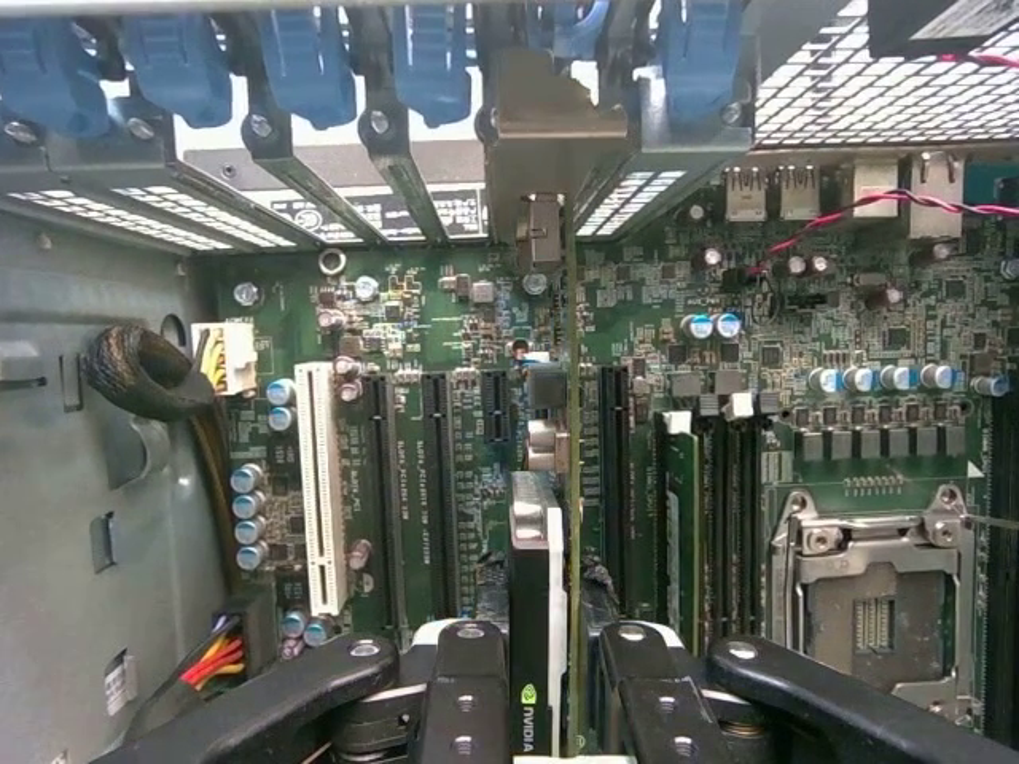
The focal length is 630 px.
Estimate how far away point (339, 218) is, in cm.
16.8
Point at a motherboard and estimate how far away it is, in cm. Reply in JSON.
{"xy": [787, 422], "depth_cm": 22.4}
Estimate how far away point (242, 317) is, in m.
0.217
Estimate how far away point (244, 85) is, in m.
0.104
